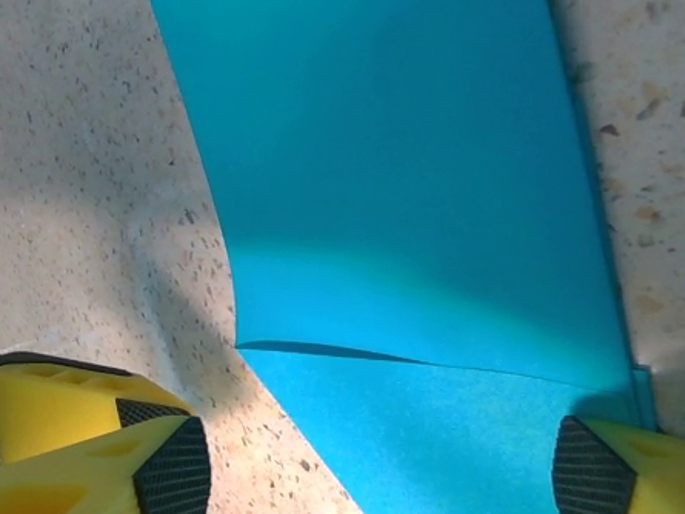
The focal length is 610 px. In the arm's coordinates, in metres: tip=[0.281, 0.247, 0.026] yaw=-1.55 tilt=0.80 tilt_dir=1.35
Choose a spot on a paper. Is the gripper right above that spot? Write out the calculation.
Paper: pixel (388, 126)
Going straight down, the gripper lands at: (467, 393)
Error right in the picture: about -0.018 m
Error up in the picture: about 0.046 m
Picture right, in the arm's axes = (cos(yaw), sin(yaw)) = (cos(-1.55), sin(-1.55)) = (0.021, -1.000)
Picture up, in the arm's axes = (-sin(yaw), cos(yaw)) = (1.000, 0.021)
Move = error right * picture right + error up * picture up = -0.018 * (0.021, -1.000) + 0.046 * (1.000, 0.021) = (0.046, 0.019) m
Target = tip + move = (0.281, 0.247) + (0.046, 0.019) = (0.327, 0.266) m
Length of the move = sqrt(0.046^2 + 0.019^2) = 0.050 m
Lined up (within 0.02 m)? 0.050 >= 0.02, so no
